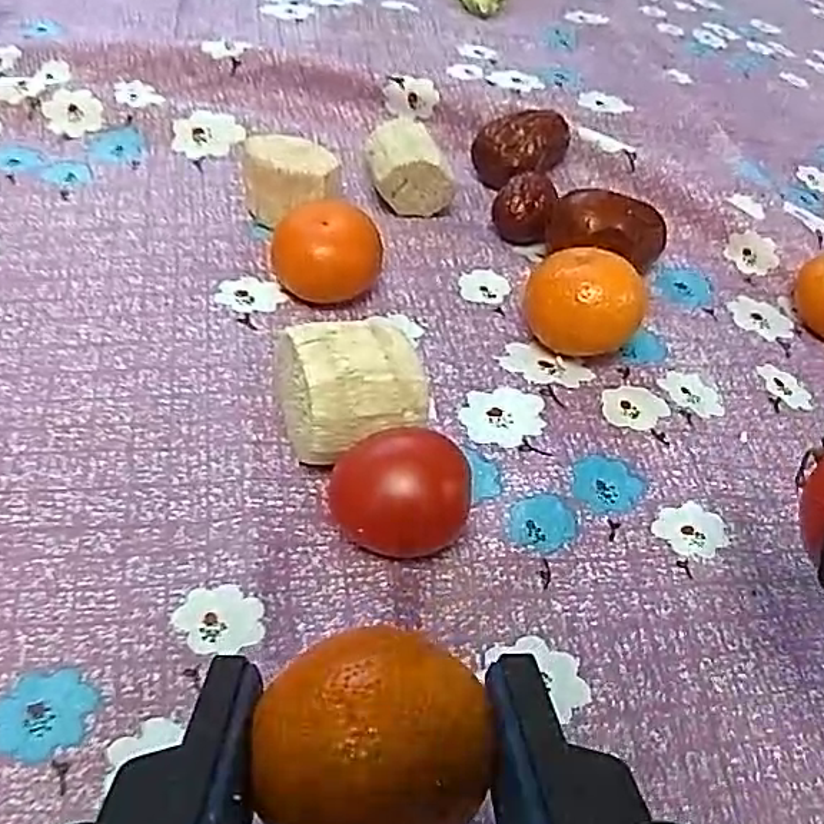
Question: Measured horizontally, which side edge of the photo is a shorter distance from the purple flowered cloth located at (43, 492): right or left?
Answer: left

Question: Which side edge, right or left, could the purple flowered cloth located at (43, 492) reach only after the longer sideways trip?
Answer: right

